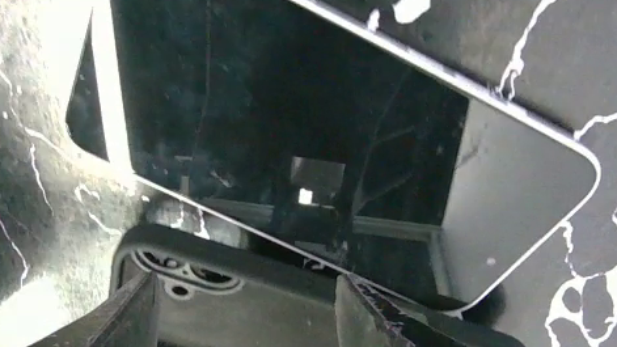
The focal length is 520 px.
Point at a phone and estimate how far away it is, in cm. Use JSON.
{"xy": [254, 102], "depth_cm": 14.6}
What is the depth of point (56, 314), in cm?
22.2
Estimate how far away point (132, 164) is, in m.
0.161
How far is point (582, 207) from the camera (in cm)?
15.9
